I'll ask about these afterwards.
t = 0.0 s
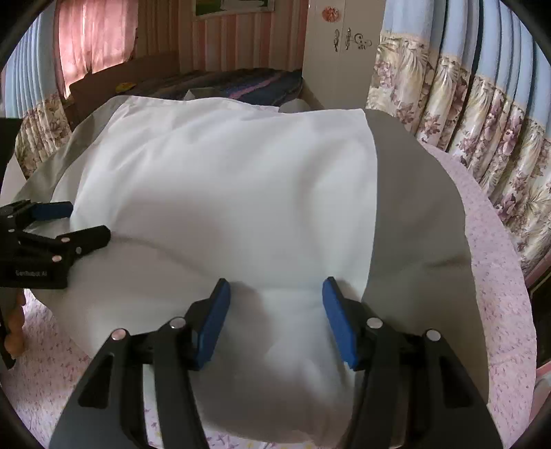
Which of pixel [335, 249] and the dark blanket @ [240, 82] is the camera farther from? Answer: The dark blanket @ [240, 82]
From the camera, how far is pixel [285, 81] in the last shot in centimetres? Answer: 170.6 cm
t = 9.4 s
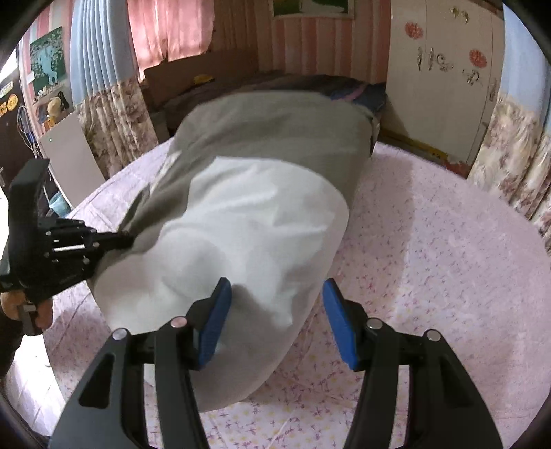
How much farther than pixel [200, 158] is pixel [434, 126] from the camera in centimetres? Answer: 148.0 cm
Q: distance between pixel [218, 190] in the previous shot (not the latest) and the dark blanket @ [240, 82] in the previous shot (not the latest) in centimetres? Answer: 192.5 cm
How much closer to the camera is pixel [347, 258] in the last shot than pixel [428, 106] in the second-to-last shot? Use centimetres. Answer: 11.4 cm
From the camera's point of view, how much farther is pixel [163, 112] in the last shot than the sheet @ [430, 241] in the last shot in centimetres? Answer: 162.7 cm
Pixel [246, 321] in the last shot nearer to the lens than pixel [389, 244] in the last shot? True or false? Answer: True
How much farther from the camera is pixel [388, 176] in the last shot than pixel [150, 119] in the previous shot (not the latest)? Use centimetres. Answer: 8.4 cm
